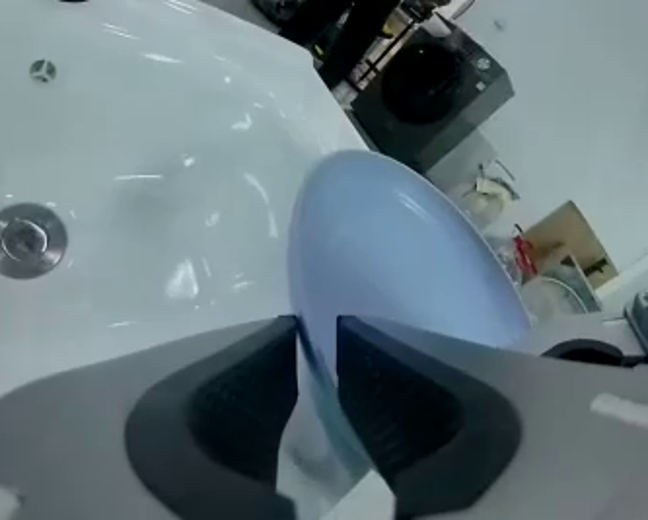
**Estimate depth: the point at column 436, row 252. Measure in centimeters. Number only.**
22.3

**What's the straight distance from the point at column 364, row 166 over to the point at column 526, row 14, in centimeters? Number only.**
247.0

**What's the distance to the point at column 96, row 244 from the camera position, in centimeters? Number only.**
11.2

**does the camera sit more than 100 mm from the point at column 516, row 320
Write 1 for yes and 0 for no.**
1

